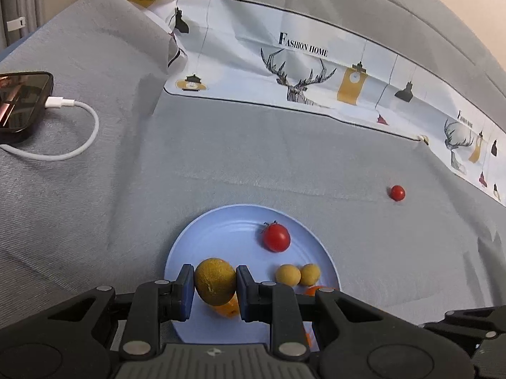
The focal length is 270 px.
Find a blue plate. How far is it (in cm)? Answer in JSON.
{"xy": [226, 233], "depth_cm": 30.1}
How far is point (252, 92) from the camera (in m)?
0.512
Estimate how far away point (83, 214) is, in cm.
20.2
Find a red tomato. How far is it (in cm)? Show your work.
Position in the image: (276, 235)
Edge pixels: (269, 249), (283, 226)
Apparent size = sqrt((283 - 269)**2 + (249 - 226)**2) = 27 px
Actual size ~ 3.1 cm
Depth = focal length * actual size / apparent size = 270 * 3.1 / 27 = 31.0 cm
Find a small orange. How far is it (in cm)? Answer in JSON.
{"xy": [230, 310], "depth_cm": 23.2}
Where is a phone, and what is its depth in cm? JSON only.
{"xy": [13, 96], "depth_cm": 14.1}
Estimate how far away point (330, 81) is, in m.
0.552
